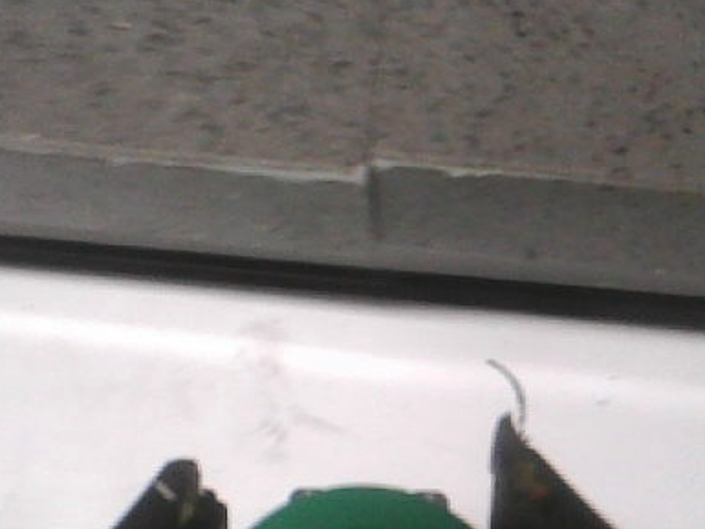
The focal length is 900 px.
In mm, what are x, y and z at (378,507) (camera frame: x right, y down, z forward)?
(3, 26, 95)

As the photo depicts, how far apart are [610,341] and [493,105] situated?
0.10 m

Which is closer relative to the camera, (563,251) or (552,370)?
(563,251)

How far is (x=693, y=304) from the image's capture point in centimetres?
27.1

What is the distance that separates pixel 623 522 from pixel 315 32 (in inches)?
6.04

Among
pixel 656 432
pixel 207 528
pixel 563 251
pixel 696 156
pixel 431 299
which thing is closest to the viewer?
pixel 207 528

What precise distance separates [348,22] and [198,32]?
3.4cm

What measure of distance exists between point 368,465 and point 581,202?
10.4 cm

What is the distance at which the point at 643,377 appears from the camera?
262mm

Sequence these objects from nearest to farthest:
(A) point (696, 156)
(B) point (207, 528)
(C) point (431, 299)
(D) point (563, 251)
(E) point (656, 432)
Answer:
1. (B) point (207, 528)
2. (A) point (696, 156)
3. (D) point (563, 251)
4. (E) point (656, 432)
5. (C) point (431, 299)

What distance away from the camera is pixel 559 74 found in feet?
0.64

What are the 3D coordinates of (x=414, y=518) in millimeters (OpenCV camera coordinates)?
(7, 27, 95)

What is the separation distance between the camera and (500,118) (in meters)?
0.19

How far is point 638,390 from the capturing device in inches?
10.24

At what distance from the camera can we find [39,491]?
25.7 cm

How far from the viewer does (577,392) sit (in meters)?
0.26

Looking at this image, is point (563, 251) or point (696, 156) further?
point (563, 251)

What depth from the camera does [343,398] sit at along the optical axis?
0.26 m

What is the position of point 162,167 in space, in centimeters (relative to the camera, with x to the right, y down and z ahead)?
(-4.1, -2.1, 19.4)

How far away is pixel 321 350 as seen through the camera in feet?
0.89

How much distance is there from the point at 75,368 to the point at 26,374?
0.01 m

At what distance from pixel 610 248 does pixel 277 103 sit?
83 millimetres
